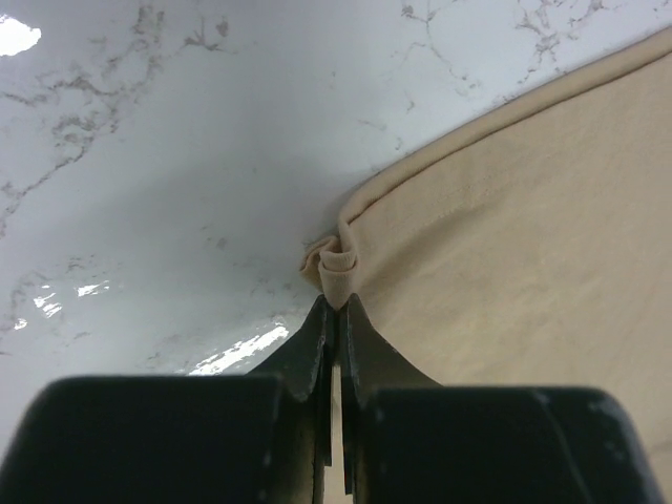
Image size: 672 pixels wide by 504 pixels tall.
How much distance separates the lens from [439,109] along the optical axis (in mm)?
143

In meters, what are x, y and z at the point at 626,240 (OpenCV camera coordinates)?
(0.159, -0.007, 0.227)

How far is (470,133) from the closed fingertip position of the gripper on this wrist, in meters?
0.081

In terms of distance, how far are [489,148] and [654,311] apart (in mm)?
218

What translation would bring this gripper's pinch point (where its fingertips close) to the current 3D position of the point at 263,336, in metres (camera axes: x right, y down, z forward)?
(-0.027, 0.012, 0.002)

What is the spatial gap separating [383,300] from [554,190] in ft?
0.307

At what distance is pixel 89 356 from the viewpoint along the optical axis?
0.125m

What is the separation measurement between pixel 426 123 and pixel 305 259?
64 millimetres

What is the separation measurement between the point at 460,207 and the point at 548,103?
54 millimetres

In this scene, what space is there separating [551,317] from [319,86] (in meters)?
0.186

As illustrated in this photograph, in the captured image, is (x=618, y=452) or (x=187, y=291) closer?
(x=618, y=452)

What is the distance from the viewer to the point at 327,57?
119 mm

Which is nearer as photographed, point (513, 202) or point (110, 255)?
point (110, 255)

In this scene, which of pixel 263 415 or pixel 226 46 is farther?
pixel 226 46

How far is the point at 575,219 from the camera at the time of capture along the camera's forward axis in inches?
7.88

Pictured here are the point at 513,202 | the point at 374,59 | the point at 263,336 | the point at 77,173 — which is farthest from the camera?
the point at 513,202

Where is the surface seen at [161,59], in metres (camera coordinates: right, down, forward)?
(-0.045, -0.048, 0.101)

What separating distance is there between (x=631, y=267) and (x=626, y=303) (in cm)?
3.2

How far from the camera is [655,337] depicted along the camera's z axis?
303mm

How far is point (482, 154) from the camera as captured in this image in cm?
16.0

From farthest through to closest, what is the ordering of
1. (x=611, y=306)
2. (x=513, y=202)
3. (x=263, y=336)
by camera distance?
(x=611, y=306), (x=513, y=202), (x=263, y=336)

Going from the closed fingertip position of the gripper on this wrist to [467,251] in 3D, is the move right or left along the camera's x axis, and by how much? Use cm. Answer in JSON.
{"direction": "right", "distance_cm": 5.6}

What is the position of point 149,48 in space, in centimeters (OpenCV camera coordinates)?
(-4.7, -5.0, 9.9)

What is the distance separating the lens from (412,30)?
4.99 inches

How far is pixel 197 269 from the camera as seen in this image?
0.129m

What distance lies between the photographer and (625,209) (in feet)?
0.700

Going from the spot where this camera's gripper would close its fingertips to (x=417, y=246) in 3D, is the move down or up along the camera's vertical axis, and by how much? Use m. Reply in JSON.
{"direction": "up", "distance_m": 0.022}
